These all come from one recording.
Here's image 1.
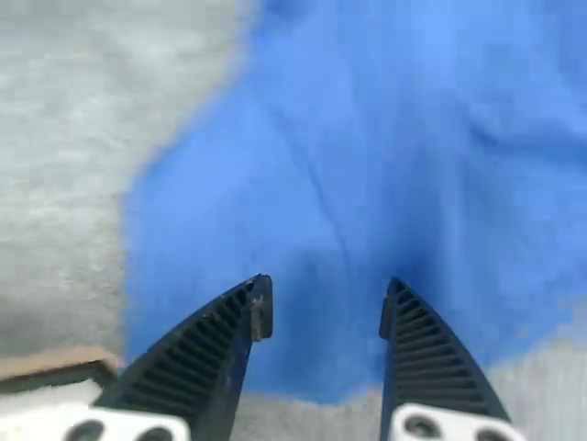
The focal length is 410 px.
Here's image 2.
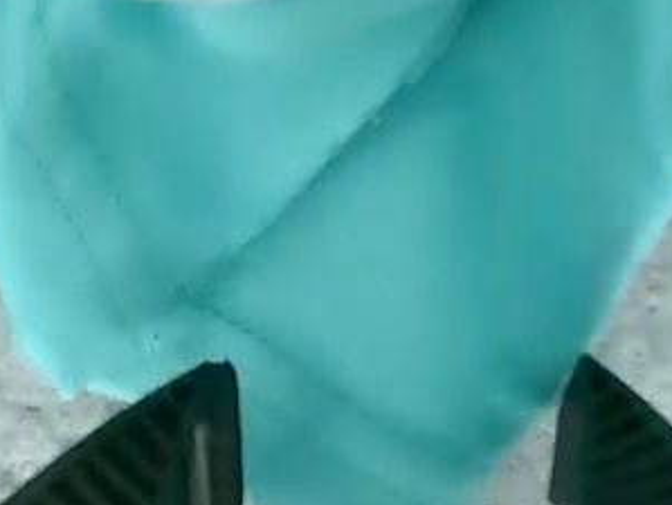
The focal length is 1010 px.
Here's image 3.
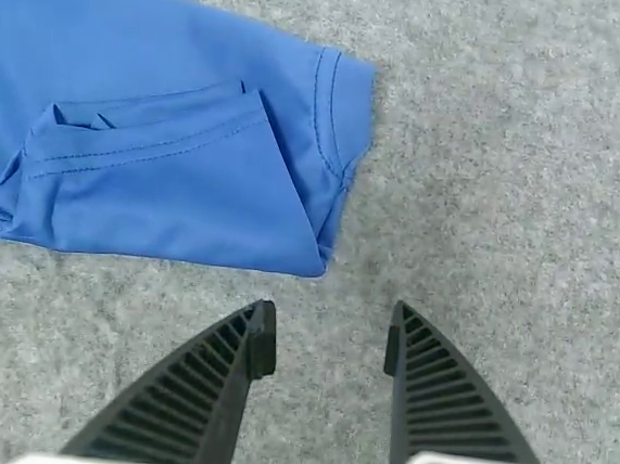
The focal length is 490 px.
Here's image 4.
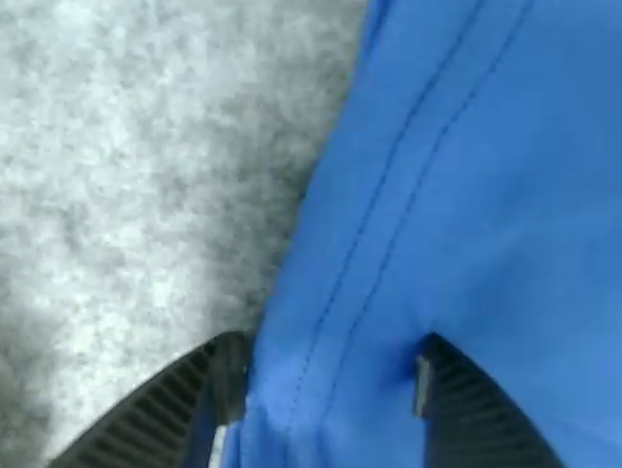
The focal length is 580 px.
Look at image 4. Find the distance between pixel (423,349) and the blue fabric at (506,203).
3.2 cm
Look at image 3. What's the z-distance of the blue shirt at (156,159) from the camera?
21.9 cm
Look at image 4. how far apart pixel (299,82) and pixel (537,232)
5.1 cm
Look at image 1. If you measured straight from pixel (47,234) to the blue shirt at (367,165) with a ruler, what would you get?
12.4 cm
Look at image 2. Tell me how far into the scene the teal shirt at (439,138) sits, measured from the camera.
12.6 cm
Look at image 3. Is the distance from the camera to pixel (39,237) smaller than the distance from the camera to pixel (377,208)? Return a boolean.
true
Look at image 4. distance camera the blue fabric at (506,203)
10.5 cm
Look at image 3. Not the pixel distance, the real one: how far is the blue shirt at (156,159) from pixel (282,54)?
7.6 cm
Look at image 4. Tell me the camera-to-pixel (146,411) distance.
9.7 cm
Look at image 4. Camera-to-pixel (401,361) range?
11.6 cm
